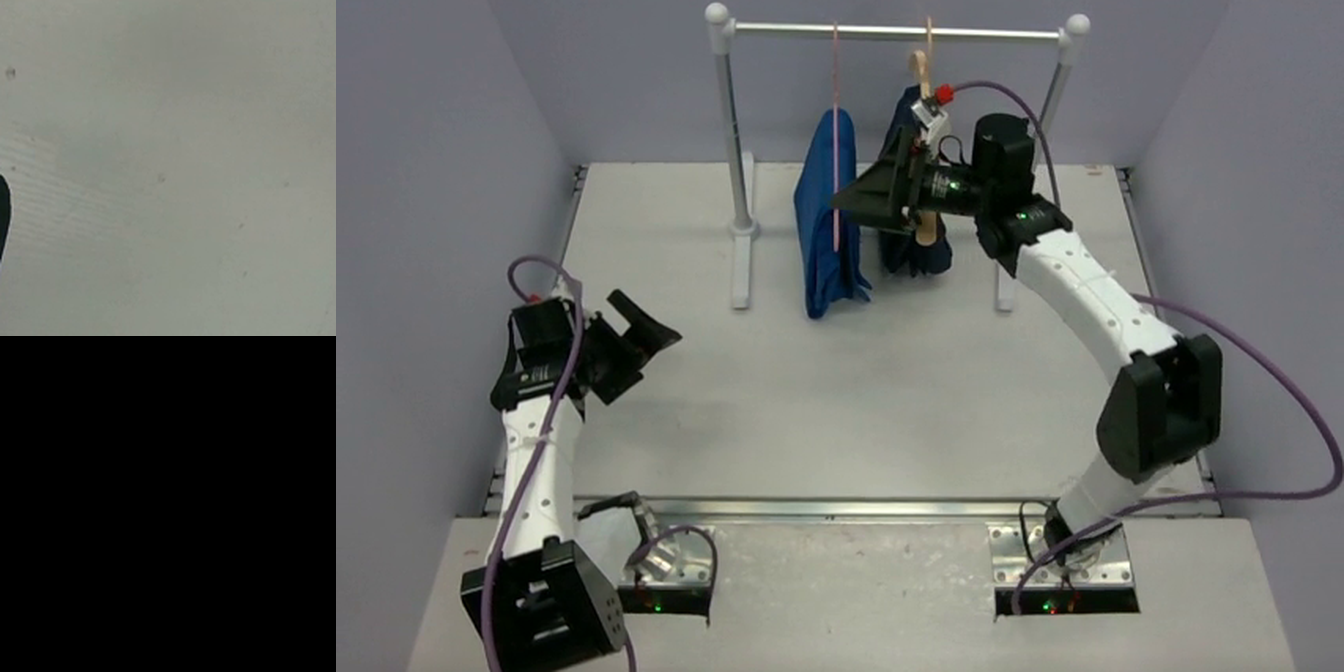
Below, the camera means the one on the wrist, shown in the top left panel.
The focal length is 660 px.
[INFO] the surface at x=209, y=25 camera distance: 11.8in
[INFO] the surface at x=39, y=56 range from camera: 10.2in
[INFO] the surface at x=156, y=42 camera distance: 11.3in
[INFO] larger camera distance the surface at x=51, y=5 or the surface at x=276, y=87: The surface at x=276, y=87
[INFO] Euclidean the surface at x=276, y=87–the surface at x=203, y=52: 2.1in
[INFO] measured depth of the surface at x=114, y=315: 12.8in
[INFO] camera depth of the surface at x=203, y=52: 11.9in
